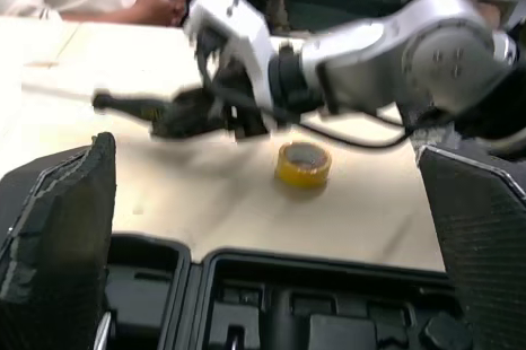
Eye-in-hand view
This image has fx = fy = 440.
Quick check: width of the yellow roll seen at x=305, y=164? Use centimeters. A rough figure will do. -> approximately 5 centimeters
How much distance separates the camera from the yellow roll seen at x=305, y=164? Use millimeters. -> approximately 383 millimeters
